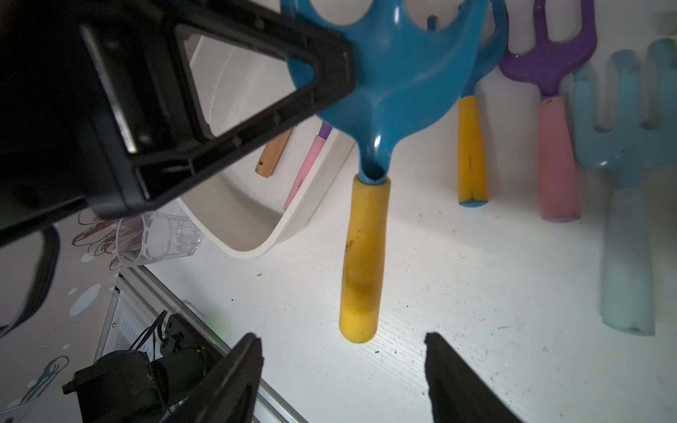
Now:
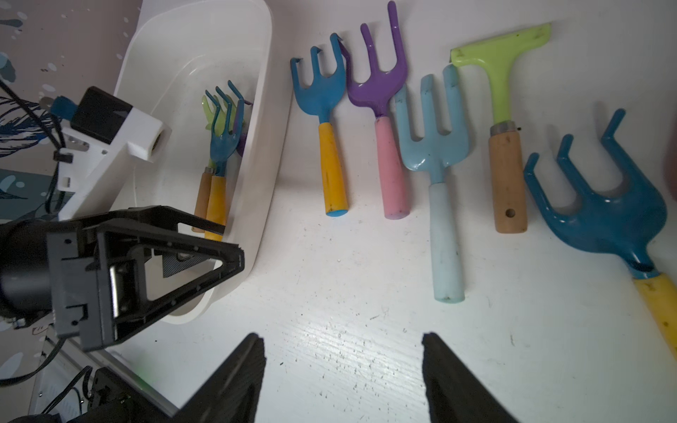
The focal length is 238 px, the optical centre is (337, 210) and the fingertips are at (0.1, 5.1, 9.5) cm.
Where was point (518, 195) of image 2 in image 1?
out of view
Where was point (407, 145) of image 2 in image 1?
[587, 135]
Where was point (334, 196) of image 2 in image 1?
[477, 184]
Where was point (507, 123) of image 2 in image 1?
out of view
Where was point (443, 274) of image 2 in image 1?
[630, 299]
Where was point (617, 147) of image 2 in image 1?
out of view
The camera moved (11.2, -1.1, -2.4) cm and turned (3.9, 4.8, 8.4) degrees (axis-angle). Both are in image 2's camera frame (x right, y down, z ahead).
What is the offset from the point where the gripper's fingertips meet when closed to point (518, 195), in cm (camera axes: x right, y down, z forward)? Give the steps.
Same point in image 1: out of view, so can't triangulate
Depth ≈ 19.8 cm
Right of the camera = (x − centre x) × depth ÷ focal length = (518 − 337) × 19.8 ÷ 238 = 15.1 cm
Down from the camera = (y − centre y) × depth ÷ focal length = (195 − 210) × 19.8 ÷ 238 = -1.2 cm
From the fingertips = (right, down, depth) − fingertips = (15.1, -1.2, 19.8) − (0.1, 5.1, 9.5) = (15.0, -6.3, 10.3) cm
Would closing now pinch that exact spot? no
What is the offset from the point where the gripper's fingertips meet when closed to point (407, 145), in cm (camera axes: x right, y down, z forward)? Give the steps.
Same point in image 1: (587, 135)
Lens distortion: small
Corrected for the turn = (587, 135) rotated by (-3.9, -4.8, -8.4) degrees = (533, 127)
Parallax in x = 533 − 407 = 126 px
Pixels from centre = 533 − 337 = 196 px
Depth = (focal length × move right − pixels from centre × move ahead) ÷ parallax = (238 × 11.2 − 196 × (-2.4)) ÷ 126 = (2665.6 − (-470.4)) ÷ 126 = 3136 ÷ 126 = 24.9 cm
Right of the camera ≈ 7.4 cm
Down from the camera ≈ -6.4 cm
From the fingertips = (right, down, depth) − fingertips = (7.4, -6.4, 24.9) − (0.1, 5.1, 9.5) = (7.3, -11.5, 15.4) cm
Would closing now pinch that exact spot? no
